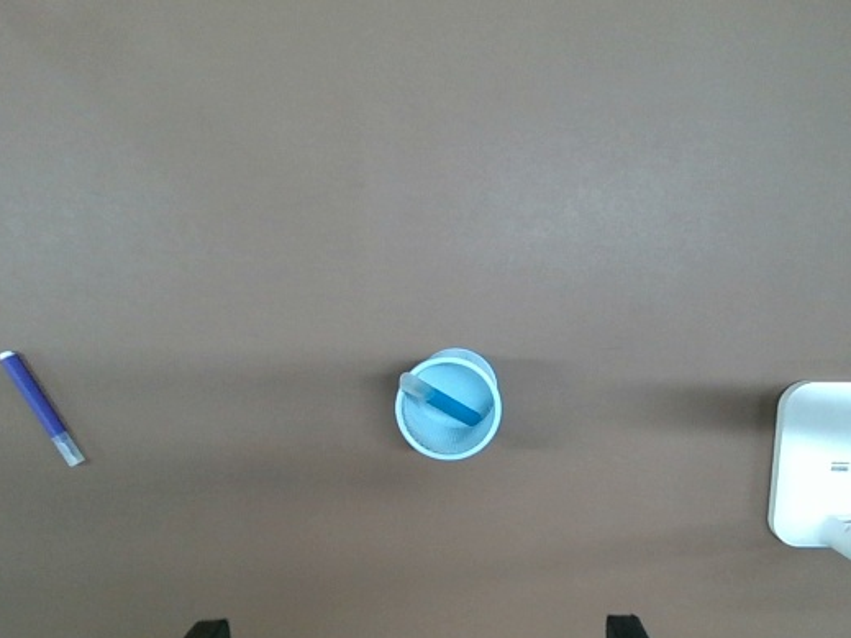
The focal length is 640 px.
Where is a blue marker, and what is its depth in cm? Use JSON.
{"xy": [10, 361], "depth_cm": 63.7}
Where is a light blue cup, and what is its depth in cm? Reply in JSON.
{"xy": [422, 433], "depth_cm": 57.8}
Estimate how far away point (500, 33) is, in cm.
56.9
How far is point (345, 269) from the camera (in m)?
0.616
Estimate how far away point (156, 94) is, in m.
0.592
